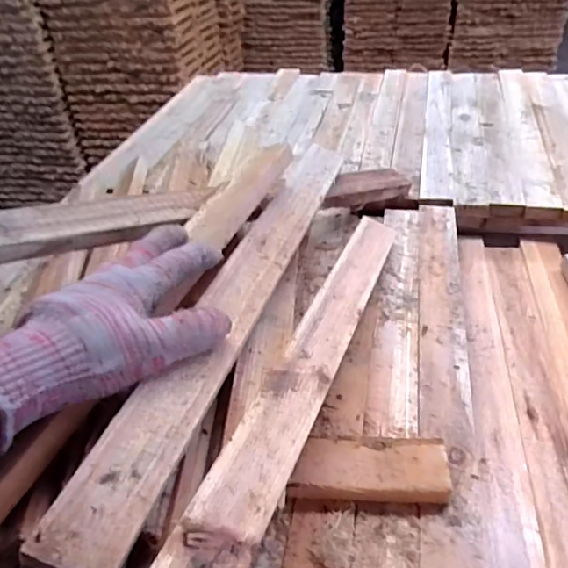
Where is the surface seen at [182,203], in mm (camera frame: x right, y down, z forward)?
(-91, -71, 470)

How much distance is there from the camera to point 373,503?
336 millimetres

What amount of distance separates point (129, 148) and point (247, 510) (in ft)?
2.278

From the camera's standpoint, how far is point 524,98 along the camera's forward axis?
863 mm

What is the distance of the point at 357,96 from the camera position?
36.71 inches

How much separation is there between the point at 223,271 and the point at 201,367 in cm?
9.4

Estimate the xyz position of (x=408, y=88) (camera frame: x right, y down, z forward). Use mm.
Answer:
(227, -352, 959)

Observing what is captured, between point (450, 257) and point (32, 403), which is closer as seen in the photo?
point (32, 403)

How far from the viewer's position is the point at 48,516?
23.1 centimetres

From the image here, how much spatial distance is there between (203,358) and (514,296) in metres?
0.361

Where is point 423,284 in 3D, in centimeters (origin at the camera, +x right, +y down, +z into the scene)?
(14.1, 0.1, 51.7)

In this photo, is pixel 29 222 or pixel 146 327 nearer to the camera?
pixel 146 327

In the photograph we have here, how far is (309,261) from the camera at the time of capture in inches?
21.94

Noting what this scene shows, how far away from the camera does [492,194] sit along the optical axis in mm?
632

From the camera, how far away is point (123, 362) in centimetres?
28.7

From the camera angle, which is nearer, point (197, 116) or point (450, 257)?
point (450, 257)

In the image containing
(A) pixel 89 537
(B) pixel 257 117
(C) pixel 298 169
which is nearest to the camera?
(A) pixel 89 537

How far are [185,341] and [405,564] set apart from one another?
0.637ft

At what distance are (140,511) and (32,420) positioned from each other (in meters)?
0.089

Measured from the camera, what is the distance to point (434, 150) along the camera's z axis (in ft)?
2.452

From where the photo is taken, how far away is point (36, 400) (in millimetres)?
270

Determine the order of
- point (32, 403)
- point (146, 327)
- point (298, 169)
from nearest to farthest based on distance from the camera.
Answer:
point (32, 403) → point (146, 327) → point (298, 169)

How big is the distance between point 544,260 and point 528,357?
0.560ft
